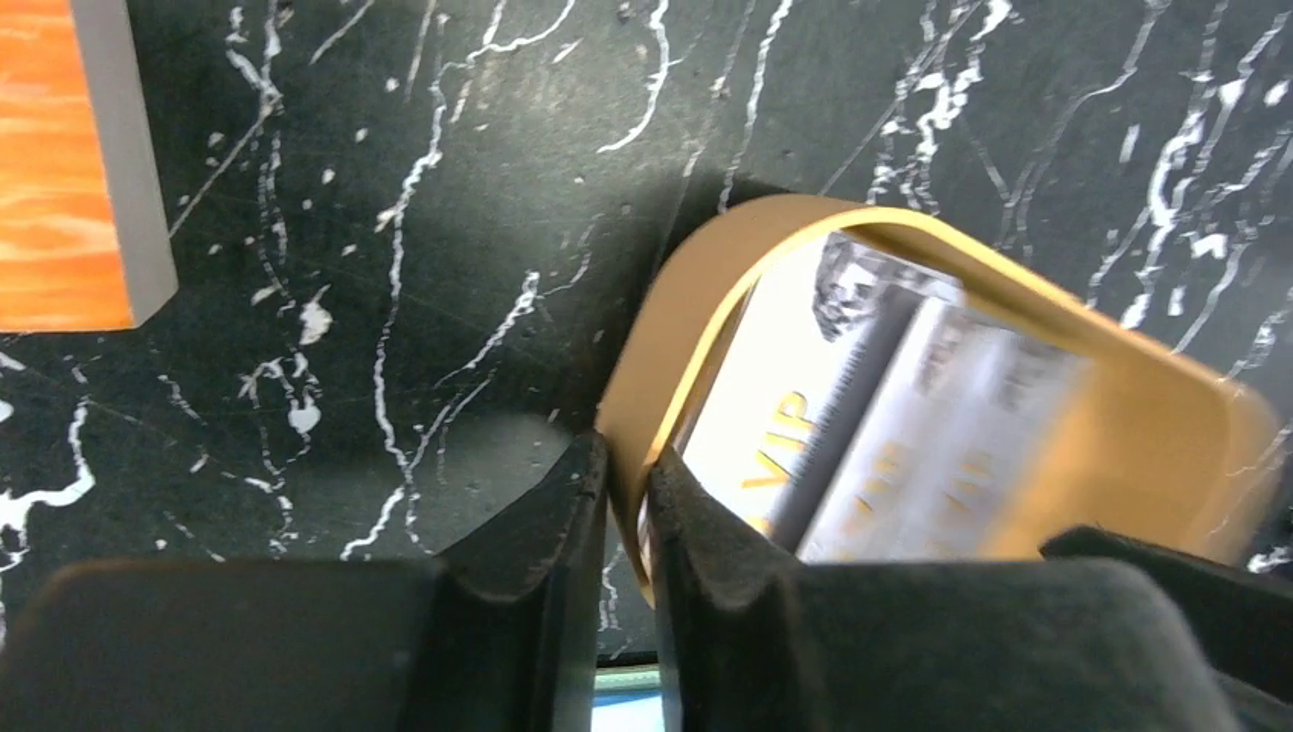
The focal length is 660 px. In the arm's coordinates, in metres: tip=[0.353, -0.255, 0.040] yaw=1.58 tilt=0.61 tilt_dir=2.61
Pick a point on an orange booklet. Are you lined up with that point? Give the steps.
Orange booklet: at (87, 267)
Where the gripper would land if lowered vertically: (595, 412)
Error right in the picture ~ -0.090 m
Error up in the picture ~ 0.049 m
Picture right, in the arm's axes = (cos(yaw), sin(yaw)) = (cos(1.58), sin(1.58)) = (-0.009, 1.000)
Picture up, in the arm's axes = (-sin(yaw), cos(yaw)) = (-1.000, -0.009)
Move = error right * picture right + error up * picture up = -0.090 * (-0.009, 1.000) + 0.049 * (-1.000, -0.009) = (-0.048, -0.090) m
Goal = tip + move = (0.353, -0.255) + (-0.048, -0.090) = (0.305, -0.345) m
Length of the move = sqrt((-0.048)**2 + (-0.090)**2) = 0.102 m
Lined up (within 0.02 m)? 0.102 >= 0.02, so no
